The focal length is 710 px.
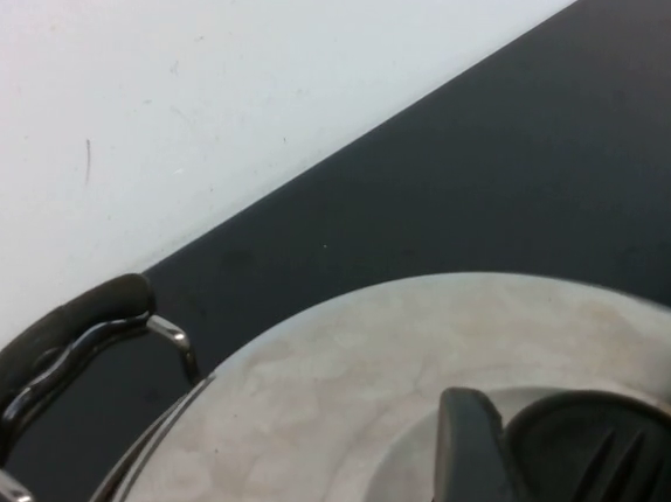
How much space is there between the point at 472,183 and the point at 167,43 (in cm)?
22.7

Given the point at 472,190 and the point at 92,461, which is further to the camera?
the point at 472,190

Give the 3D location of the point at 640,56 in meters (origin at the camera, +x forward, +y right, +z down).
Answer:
(0.628, 0.263, -0.168)

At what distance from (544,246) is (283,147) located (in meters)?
0.186

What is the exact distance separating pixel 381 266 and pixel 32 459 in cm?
22.3

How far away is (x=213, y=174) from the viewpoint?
462 millimetres

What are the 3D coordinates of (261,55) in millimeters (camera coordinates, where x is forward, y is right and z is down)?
(443, -46, -121)

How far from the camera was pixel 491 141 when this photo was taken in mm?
539

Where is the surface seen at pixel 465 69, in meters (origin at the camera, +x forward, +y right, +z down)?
(0.608, 0.110, -0.153)

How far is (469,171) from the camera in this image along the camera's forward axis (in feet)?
1.685

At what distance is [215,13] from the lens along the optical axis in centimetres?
40.8

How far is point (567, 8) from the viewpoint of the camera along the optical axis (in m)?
0.706

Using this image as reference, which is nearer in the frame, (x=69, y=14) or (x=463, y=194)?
(x=69, y=14)

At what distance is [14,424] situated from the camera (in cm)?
19.0

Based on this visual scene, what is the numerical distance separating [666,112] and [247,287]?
0.360 metres

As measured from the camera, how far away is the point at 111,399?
14.94 inches

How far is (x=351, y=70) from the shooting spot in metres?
0.502

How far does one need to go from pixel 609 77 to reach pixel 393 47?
0.667 ft

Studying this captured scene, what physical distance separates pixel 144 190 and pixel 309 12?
0.500 feet

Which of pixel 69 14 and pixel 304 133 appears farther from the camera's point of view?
pixel 304 133

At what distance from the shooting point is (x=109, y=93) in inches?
15.20
